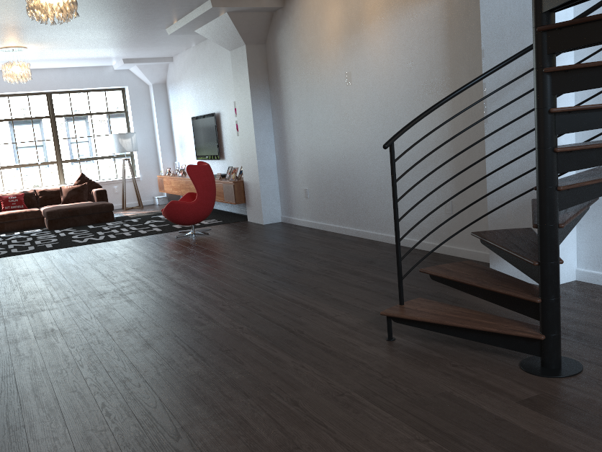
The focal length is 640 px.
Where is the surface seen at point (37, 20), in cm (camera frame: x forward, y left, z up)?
(569, 235, 182)

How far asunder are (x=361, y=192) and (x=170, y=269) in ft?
7.72

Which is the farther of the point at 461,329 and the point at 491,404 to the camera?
the point at 461,329

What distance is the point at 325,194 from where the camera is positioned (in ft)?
26.8

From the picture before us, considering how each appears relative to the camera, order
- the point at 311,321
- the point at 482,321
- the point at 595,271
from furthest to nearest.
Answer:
the point at 595,271 → the point at 311,321 → the point at 482,321

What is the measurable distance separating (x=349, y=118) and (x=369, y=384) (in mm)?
4636

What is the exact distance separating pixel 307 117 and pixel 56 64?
662 cm

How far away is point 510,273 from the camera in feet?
16.7

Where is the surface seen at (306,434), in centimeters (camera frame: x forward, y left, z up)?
(278, -2, -91)

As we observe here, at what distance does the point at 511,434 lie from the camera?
8.61ft

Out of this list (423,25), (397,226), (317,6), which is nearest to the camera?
(397,226)

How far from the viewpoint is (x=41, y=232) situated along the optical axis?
1078 centimetres

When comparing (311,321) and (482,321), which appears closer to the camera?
(482,321)

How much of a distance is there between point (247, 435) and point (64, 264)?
5.42 metres

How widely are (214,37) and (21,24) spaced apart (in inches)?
102

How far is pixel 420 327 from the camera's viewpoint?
374 centimetres

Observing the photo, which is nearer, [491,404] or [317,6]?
[491,404]

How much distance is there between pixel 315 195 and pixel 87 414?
557cm

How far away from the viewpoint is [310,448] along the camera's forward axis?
265 centimetres

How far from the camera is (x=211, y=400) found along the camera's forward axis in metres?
3.23

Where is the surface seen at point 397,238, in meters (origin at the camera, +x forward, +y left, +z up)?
(3.91, -0.59, -0.08)

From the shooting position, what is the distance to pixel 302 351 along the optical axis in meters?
3.83

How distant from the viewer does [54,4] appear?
5700 mm
